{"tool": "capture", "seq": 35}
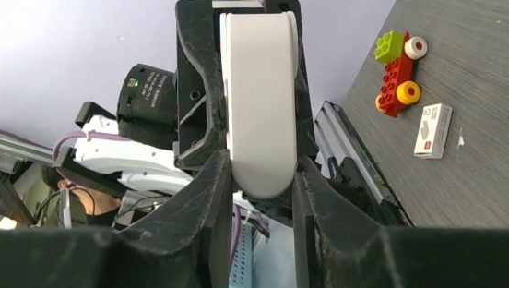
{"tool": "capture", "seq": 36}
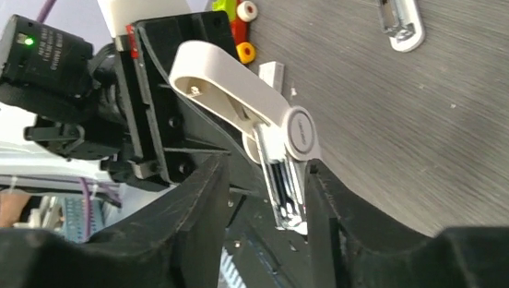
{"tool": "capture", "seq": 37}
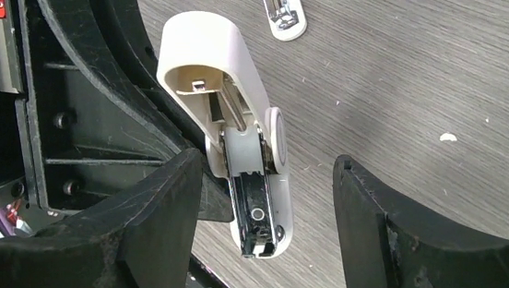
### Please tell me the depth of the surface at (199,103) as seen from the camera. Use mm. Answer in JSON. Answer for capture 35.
{"result_mm": 219}

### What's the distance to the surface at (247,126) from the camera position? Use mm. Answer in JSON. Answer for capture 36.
{"result_mm": 186}

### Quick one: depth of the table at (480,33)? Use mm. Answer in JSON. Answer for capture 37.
{"result_mm": 265}

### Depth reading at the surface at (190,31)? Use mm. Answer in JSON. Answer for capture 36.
{"result_mm": 243}

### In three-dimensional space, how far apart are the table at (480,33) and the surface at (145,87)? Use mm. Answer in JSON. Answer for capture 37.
{"result_mm": 229}

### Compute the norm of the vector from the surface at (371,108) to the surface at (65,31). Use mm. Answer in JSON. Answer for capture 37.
{"result_mm": 215}

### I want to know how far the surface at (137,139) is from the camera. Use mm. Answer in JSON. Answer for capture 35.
{"result_mm": 341}

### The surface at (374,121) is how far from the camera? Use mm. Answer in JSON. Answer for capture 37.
{"result_mm": 291}

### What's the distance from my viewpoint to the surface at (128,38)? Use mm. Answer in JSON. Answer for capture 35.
{"result_mm": 713}

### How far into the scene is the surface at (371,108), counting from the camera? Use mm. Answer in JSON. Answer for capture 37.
{"result_mm": 294}

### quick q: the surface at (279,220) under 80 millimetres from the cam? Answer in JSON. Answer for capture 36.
{"result": false}

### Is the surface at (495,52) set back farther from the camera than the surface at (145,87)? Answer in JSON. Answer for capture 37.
{"result": true}

